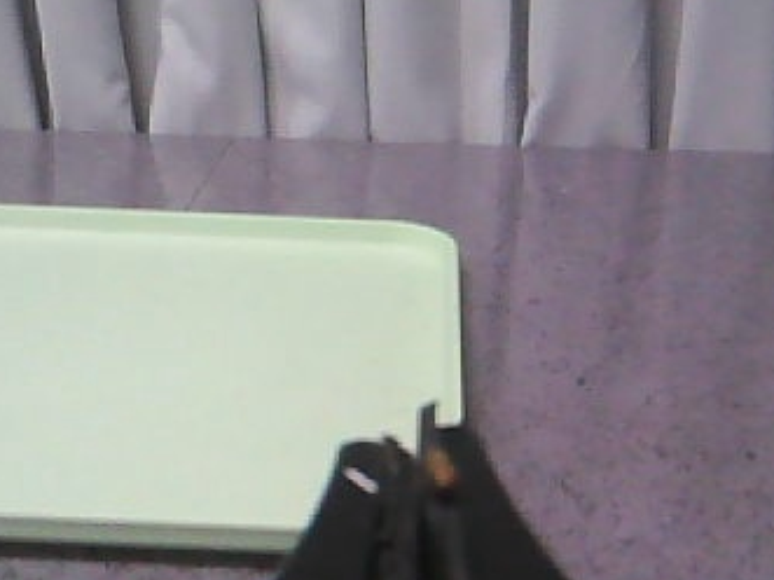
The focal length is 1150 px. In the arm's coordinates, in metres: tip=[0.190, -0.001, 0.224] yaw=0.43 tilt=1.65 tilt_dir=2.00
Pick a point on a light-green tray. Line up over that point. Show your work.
Light-green tray: at (26, 363)
Going straight down, the gripper lands: below the image
Error right in the image: about -0.139 m
Error up in the image: about 0.282 m
Image right, in the arm's axes = (cos(yaw), sin(yaw)) = (cos(0.43), sin(0.43)) = (0.909, 0.417)
Image up, in the arm's axes = (-sin(yaw), cos(yaw)) = (-0.417, 0.909)
Move = error right * image right + error up * image up = -0.139 * (0.909, 0.417) + 0.282 * (-0.417, 0.909) = (-0.244, 0.198) m
Target = tip + move = (0.190, -0.001) + (-0.244, 0.198) = (-0.054, 0.197) m
Distance to move = sqrt((-0.244)^2 + 0.198^2) = 0.314 m
Lined up before the move (within 0.02 m)? 0.314 >= 0.02, so no
